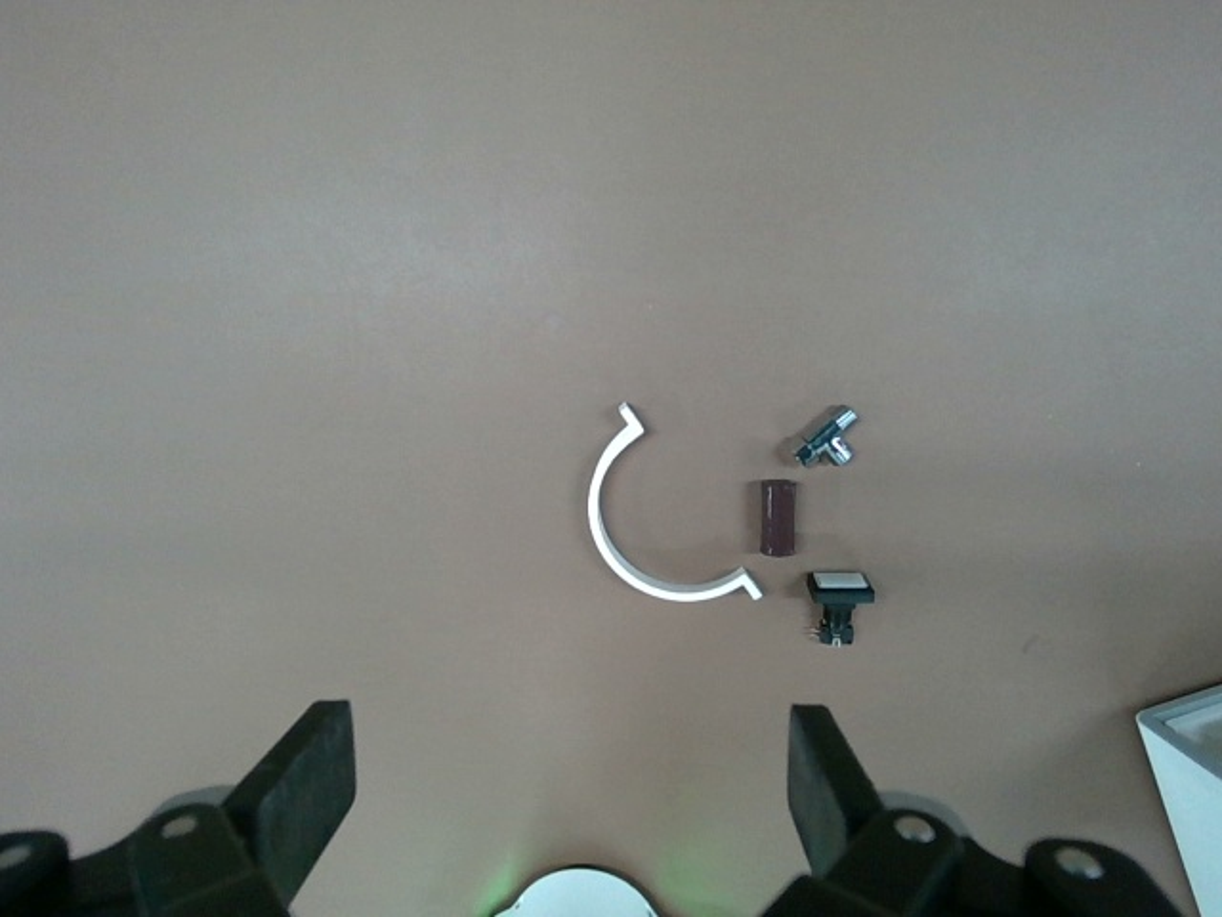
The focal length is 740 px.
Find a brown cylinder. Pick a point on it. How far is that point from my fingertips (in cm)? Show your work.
Where the fingertips would meet: pixel (570, 746), depth ≈ 16.4 cm
Brown cylinder: pixel (778, 495), depth ≈ 61.2 cm
Forward = object depth − fingertip depth = 61.2 − 16.4 = 44.8 cm
Right of the fingertips ≈ 14.3 cm
Down from the fingertips ≈ -3.8 cm
Straight-line distance = √(forward² + right² + down²) = √(44.8² + 14.3² + (-3.8)²) = 47.2 cm
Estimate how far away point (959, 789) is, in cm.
67.2
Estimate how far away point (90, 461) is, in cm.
66.3
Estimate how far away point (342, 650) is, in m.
0.681
